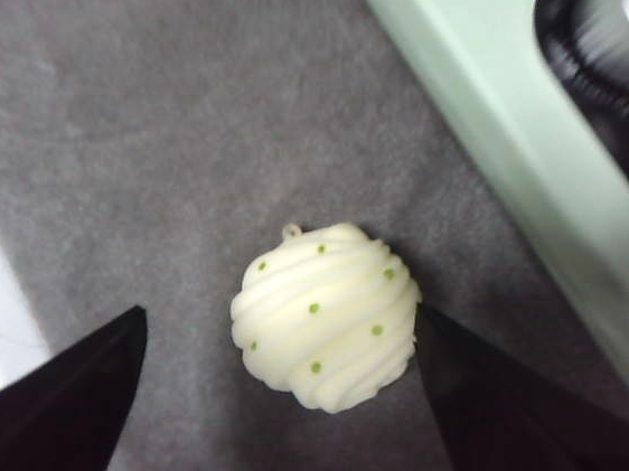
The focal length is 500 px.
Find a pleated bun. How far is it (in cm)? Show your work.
Position in the image: (326, 313)
Opposite edges: (246, 270), (409, 359)
Span in the image = √((409 − 246)² + (359 − 270)²) = 186 px
Actual span ≈ 5.4 cm
Distance from the camera = focal length × actual span / span in the image = 500 × 5.4 / 186 = 14.5 cm
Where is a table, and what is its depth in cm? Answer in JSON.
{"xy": [137, 103], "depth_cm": 18.1}
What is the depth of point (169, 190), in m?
0.18
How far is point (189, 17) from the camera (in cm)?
18.6
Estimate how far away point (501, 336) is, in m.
0.17
